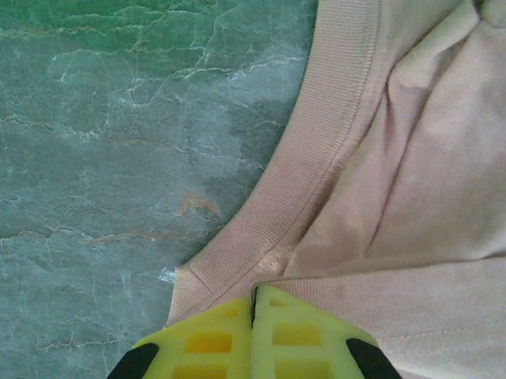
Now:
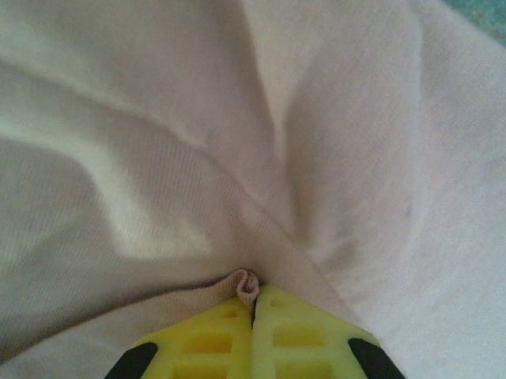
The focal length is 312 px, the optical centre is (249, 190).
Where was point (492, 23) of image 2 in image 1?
out of view
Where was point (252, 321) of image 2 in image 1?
on the gripper
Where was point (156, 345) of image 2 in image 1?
on the gripper
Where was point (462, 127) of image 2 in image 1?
out of view
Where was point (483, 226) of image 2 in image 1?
out of view
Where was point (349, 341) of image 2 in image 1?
on the gripper
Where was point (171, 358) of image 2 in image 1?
on the gripper
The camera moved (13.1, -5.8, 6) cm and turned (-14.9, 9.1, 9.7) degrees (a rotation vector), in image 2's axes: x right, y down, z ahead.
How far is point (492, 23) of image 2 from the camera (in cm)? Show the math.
In image 1: out of view, so can't triangulate
Depth ≈ 7.3 cm
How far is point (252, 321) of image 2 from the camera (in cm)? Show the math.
In image 1: it moves with the camera, so can't triangulate
Depth ≈ 7.3 cm
